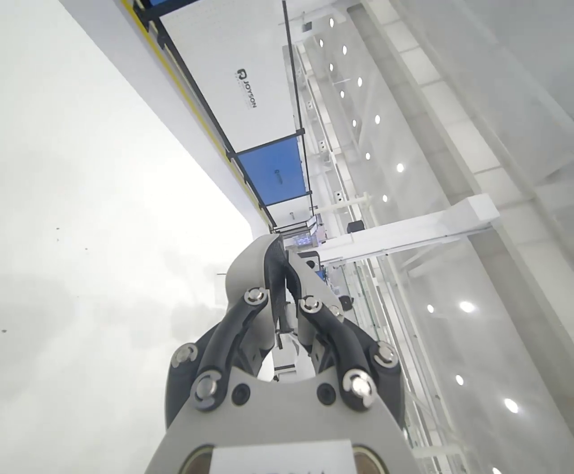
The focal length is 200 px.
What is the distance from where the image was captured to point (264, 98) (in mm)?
1544

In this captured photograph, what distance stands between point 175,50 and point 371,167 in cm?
405.4

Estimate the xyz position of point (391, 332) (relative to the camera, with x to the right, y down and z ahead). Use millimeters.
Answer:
(2306, 1933, 4085)

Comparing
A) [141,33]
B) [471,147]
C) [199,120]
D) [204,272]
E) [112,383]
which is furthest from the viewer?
[471,147]

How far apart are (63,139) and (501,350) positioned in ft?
13.121

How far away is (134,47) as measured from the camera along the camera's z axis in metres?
1.103

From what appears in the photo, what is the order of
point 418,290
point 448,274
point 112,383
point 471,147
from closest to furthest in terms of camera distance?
point 112,383, point 471,147, point 448,274, point 418,290

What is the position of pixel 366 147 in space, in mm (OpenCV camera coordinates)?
(1905, -1977, 4340)

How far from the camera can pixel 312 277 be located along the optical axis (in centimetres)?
10.3

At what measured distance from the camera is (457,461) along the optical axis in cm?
317.9

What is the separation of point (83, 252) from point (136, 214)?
89mm

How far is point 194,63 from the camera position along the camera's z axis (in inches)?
52.15

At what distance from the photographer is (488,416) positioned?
107.65 inches

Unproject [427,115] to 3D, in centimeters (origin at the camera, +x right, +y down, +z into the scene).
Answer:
(214.7, -177.5, 288.3)

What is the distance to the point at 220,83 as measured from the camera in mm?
1425

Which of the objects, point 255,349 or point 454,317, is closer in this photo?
point 255,349

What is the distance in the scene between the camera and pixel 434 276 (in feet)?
10.849

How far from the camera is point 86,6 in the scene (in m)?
0.856

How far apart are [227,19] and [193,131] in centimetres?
69.1

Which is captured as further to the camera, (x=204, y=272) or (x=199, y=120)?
(x=199, y=120)

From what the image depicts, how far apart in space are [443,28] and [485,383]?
4.711 metres

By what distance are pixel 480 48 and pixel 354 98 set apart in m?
2.285
